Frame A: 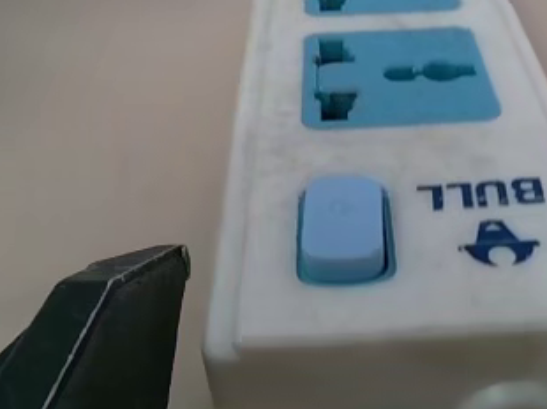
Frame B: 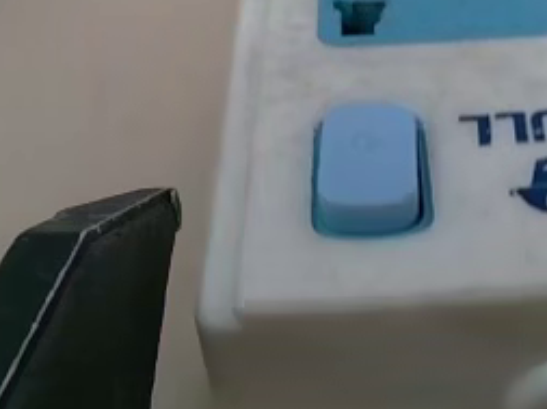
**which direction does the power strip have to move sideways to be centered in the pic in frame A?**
Left.

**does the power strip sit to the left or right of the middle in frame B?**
Right.

